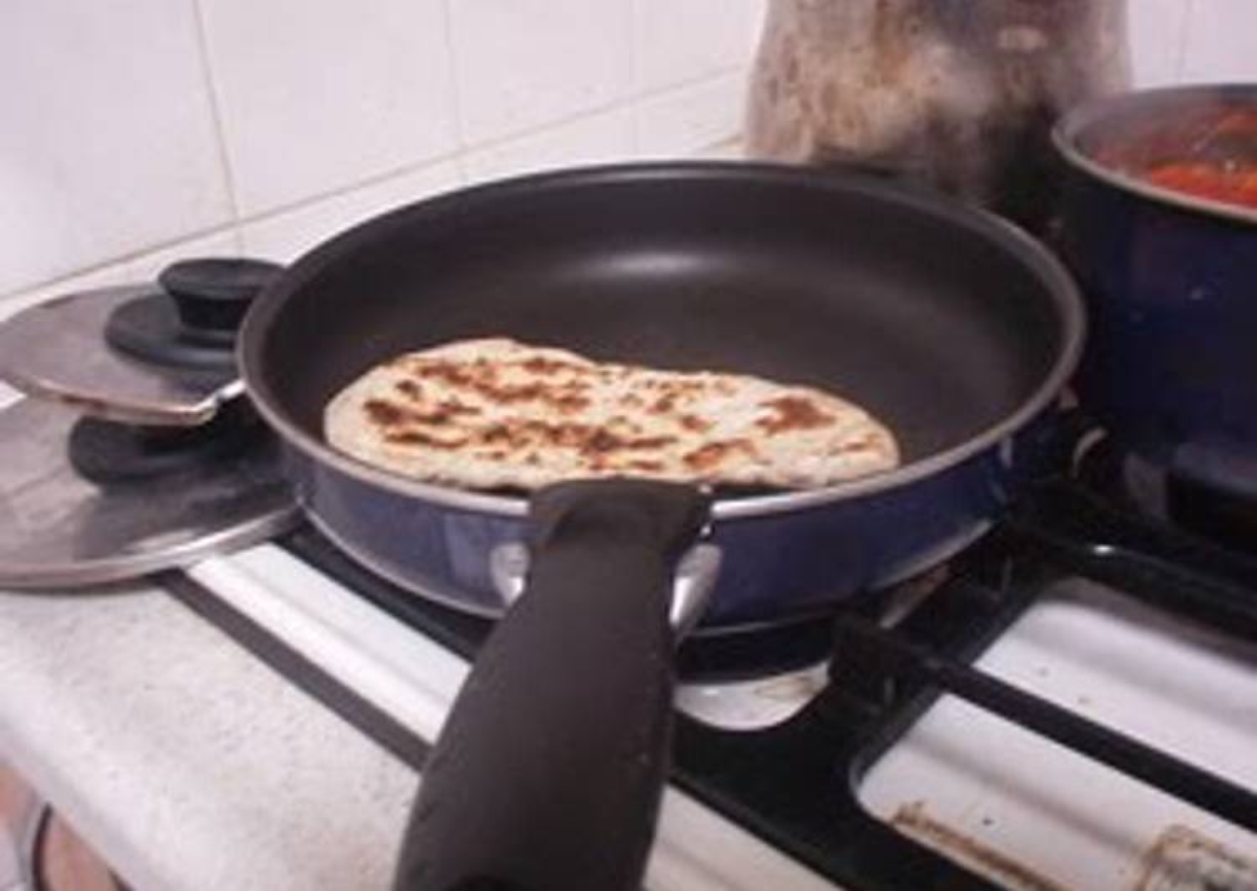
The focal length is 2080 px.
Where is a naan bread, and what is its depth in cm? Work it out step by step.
Pixel: (596, 424)
Endpoints: (330, 404), (892, 439)
Span in pixels = √((892 − 330)² + (439 − 404)²) = 563 px
Real span ≈ 18.3 cm
Distance from the camera = focal length × real span / span in pixels = 2080 × 18.3 / 563 = 67.6 cm
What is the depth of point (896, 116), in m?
0.730
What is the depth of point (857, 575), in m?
0.558
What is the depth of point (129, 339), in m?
0.656
